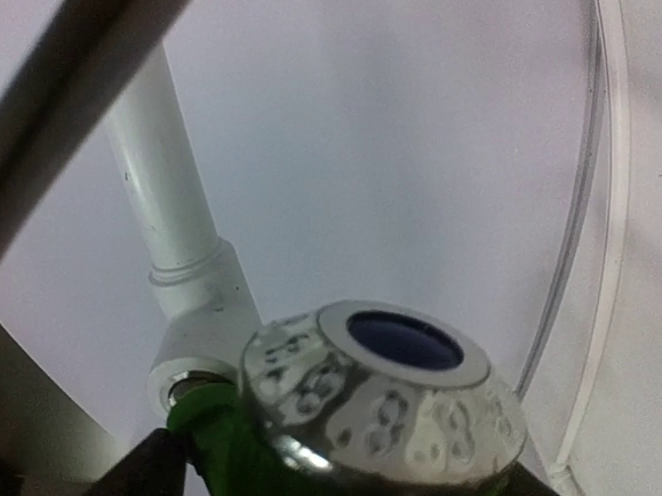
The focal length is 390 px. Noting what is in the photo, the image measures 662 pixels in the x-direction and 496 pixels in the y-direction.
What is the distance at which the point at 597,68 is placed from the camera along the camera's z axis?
349 millimetres

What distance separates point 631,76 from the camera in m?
0.29

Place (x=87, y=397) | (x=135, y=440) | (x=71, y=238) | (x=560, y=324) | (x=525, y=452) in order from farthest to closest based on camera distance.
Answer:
(x=135, y=440) → (x=525, y=452) → (x=87, y=397) → (x=560, y=324) → (x=71, y=238)

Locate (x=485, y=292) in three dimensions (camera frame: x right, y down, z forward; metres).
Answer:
(0.238, 0.067, 0.575)

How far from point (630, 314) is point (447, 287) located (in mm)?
264

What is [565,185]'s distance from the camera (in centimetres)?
46.9

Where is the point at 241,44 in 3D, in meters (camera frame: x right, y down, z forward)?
(-0.081, -0.189, 0.326)

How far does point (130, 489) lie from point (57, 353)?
683 millimetres

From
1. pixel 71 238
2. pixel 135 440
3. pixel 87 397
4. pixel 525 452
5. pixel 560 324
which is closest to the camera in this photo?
pixel 71 238

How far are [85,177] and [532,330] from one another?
29.51 inches

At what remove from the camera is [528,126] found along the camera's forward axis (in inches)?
16.30

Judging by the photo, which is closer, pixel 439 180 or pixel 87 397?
pixel 439 180

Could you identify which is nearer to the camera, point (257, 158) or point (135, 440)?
point (257, 158)

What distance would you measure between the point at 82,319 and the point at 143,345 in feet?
0.35

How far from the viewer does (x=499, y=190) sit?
1.528ft

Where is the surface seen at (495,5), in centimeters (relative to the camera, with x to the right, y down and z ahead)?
(17.0, -24.7, 32.7)

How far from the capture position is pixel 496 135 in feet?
1.37

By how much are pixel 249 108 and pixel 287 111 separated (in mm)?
38

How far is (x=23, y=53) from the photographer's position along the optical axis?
27.6 centimetres

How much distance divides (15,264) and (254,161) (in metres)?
0.39

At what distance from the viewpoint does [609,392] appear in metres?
0.43

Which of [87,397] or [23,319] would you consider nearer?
[23,319]

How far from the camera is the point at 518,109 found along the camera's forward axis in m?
0.40
